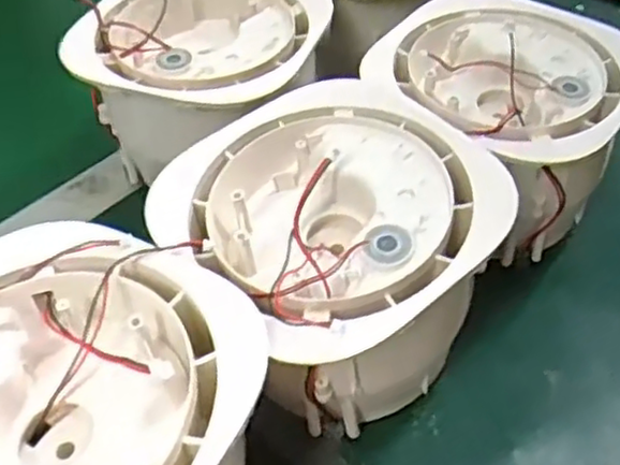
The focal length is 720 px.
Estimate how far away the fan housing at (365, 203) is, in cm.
34.4
